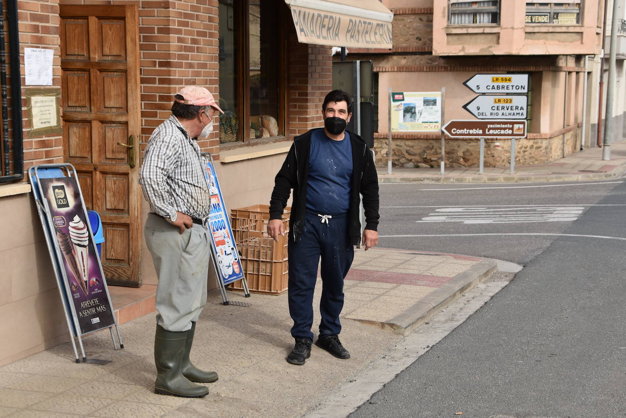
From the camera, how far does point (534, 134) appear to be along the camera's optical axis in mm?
23609

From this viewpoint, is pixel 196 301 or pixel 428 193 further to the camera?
pixel 428 193

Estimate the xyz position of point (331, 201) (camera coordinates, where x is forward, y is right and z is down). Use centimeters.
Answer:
(584, 14, -5)

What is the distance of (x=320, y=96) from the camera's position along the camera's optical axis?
10664mm

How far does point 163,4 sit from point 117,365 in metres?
3.40

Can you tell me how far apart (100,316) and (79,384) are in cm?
83

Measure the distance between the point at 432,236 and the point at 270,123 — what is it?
350 centimetres

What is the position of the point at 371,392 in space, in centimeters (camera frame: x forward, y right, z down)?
(535, 39, 123)

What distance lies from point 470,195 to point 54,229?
1320 cm

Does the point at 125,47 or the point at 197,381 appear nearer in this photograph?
the point at 197,381

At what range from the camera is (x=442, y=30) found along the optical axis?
23.0 m

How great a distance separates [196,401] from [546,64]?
67.5 feet

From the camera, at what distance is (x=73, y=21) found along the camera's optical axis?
728cm

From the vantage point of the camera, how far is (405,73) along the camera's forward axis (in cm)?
2391

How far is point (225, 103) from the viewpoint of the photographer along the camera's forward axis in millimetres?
9125

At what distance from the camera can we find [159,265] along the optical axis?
4.88 meters

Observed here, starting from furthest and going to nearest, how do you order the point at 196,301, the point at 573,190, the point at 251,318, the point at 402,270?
the point at 573,190 > the point at 402,270 > the point at 251,318 > the point at 196,301

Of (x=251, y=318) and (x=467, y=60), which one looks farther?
(x=467, y=60)

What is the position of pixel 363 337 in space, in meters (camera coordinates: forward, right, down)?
(6.58, 0.42, 1.07)

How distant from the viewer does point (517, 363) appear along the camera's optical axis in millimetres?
5961

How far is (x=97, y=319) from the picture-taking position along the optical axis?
5.87 metres

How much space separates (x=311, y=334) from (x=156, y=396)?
1.43m

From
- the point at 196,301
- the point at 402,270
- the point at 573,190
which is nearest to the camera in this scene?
the point at 196,301
